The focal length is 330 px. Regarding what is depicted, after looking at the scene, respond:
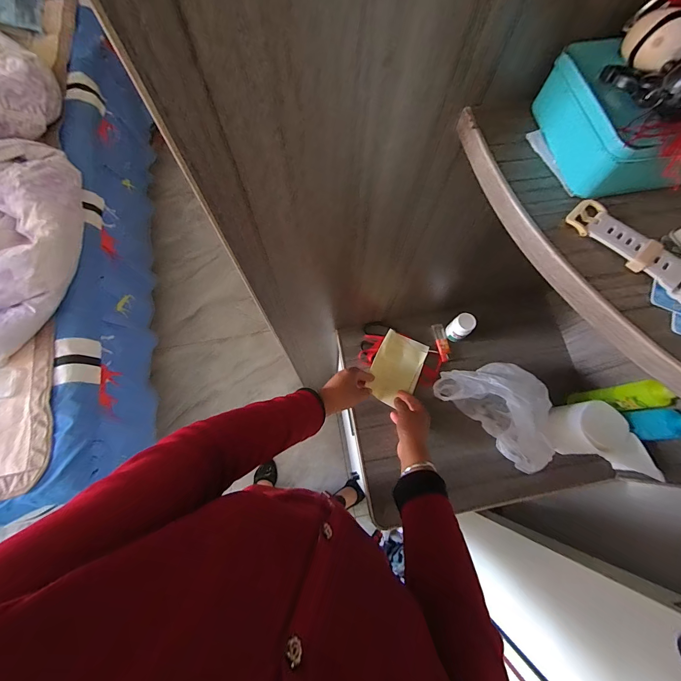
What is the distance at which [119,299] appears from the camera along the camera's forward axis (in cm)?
110.6

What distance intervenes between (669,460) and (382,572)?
20.06 inches

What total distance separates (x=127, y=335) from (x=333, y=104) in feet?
3.62

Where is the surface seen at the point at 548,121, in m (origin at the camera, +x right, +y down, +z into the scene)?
(0.147, -0.155, 0.234)

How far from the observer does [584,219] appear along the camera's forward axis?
21.8 cm

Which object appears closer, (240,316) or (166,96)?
(166,96)

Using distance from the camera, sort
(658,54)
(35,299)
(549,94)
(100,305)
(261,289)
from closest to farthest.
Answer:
(658,54) < (549,94) < (261,289) < (35,299) < (100,305)

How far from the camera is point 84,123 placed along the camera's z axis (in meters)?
1.14

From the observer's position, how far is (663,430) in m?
0.49

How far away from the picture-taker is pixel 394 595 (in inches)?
11.25

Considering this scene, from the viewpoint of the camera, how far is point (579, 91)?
8.09 inches

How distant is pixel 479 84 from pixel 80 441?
107.4 cm

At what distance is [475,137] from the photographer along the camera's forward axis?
0.792 ft

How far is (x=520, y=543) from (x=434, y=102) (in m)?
1.04

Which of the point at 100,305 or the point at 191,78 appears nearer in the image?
the point at 191,78

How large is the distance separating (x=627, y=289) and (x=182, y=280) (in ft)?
5.20

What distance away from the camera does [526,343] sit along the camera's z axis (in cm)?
71.7

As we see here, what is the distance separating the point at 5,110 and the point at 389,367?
134.5 cm

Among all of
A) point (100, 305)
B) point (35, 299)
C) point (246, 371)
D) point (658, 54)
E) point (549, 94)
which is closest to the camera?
point (658, 54)

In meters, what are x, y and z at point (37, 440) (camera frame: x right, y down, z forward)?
(-0.746, 0.247, 0.814)

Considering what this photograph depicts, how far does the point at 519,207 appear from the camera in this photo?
0.733 ft

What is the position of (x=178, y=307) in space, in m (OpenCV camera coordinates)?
(-0.715, -0.147, 1.460)

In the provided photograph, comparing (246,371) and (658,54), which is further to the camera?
(246,371)
